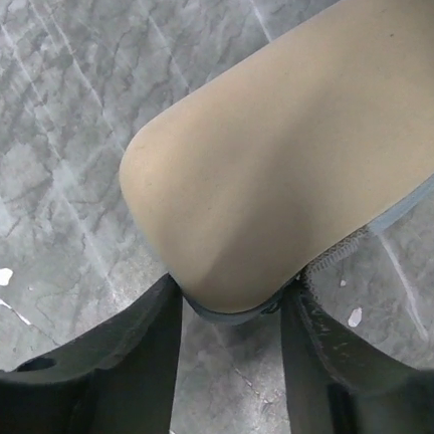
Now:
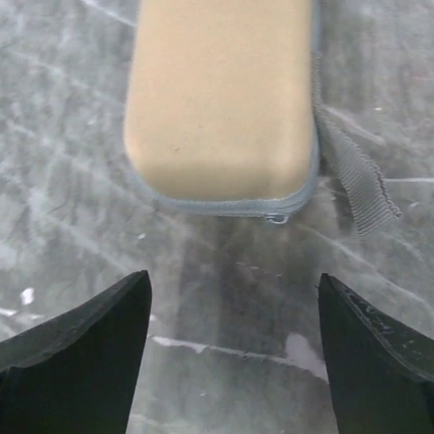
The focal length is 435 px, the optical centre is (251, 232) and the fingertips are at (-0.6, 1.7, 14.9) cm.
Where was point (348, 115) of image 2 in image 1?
[414, 293]
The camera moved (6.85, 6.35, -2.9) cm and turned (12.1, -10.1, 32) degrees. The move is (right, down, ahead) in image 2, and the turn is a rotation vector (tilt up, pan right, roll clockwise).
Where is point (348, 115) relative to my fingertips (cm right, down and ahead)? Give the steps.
Match in image 1: (414, 293)
Lens distortion: small
With the camera's turn undone = (414, 293) rotated by (-12.1, 10.1, -32) degrees = (547, 263)
Disparity in x = 547 - 348 = 199 px
Pixels from centre = 547 - 251 = 296 px
Depth = (focal length * move right - pixels from centre * move ahead) / disparity = (435 * 6.85 - 296 * (-2.9)) / 199 = (2979.75 - (-858.4)) / 199 = 3838.15 / 199 = 19.3 cm
Right of the camera = (x - centre x) * depth / focal length = (348 - 251) * 19.3 / 435 = 4.3 cm
Down from the camera = (y - centre y) * depth / focal length = (115 - 232) * 19.3 / 435 = -5.2 cm
From the fingertips = (right, down, depth) - fingertips = (4.3, -5.2, 19.3) - (-0.6, 1.7, 14.9) = (4.9, -6.9, 4.4) cm
Is that point where the fingertips would close? no
